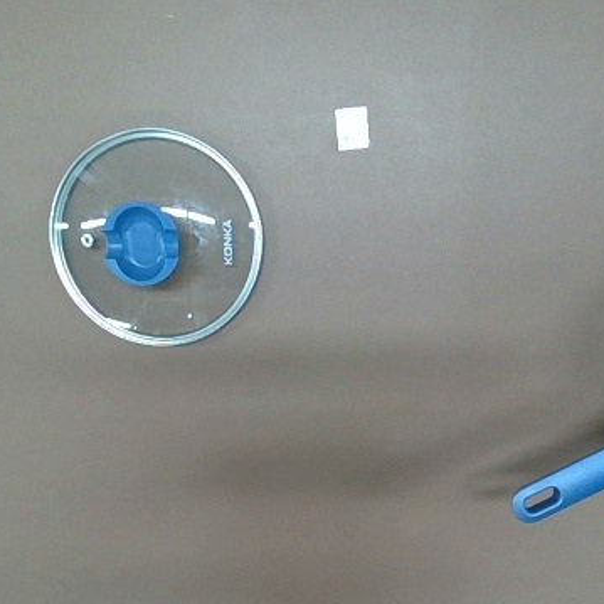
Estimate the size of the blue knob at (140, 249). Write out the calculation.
Physical size: about 6.1 cm
Opposite edges: (140, 202), (140, 286)
Size in pixels = 286 - 202 = 84 px
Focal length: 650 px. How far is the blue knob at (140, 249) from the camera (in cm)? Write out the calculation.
Distance = focal length * physical size / size in pixels = 650 * 6.1 / 84 = 47.2 cm
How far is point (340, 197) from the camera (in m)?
0.521
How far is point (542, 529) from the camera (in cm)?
59.2
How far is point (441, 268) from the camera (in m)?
0.534
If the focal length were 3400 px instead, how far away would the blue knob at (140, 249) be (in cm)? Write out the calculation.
Distance = focal length * physical size / size in pixels = 3400 * 6.1 / 84 = 246.9 cm
